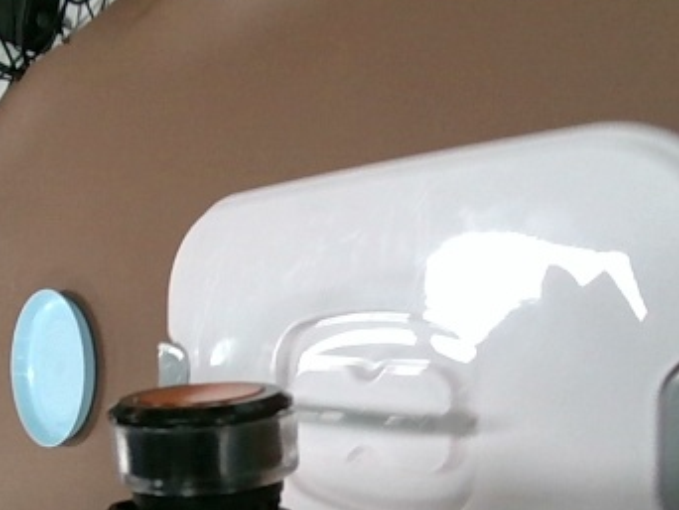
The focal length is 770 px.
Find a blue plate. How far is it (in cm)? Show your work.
Position in the image: (54, 352)
Opposite edges: (54, 292), (54, 445)
Size in pixels = 445 − 292 = 153 px
Real size ≈ 17.9 cm
Distance from the camera = focal length × real size / size in pixels = 770 × 17.9 / 153 = 90.1 cm
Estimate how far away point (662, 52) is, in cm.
41.3
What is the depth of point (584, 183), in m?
0.290
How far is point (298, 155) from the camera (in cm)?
61.7
